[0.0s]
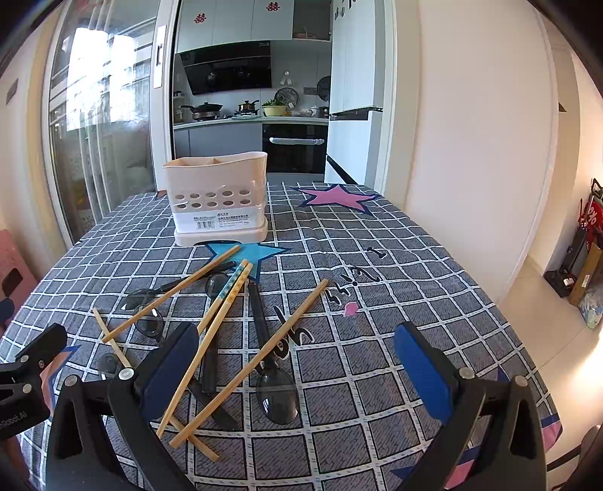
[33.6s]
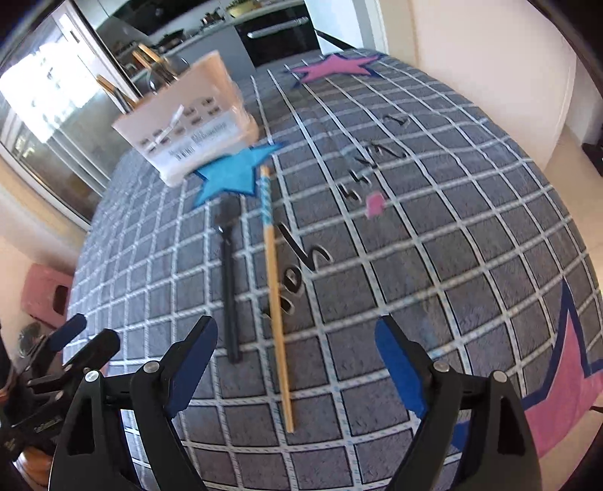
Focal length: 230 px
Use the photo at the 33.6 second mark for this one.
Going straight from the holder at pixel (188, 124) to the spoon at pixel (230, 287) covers 7.8 inches.
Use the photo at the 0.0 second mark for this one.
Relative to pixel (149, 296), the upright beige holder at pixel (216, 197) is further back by 2.6 inches.
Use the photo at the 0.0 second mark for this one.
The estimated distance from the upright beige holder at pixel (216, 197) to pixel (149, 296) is 6.4 inches.
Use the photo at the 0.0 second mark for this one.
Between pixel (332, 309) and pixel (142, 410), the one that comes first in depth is pixel (142, 410).
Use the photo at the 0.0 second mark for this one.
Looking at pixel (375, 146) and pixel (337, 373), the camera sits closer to pixel (337, 373).
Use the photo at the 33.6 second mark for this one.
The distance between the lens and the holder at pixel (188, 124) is 8.7 inches.
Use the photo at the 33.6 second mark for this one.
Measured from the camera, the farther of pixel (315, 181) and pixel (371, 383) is pixel (315, 181).
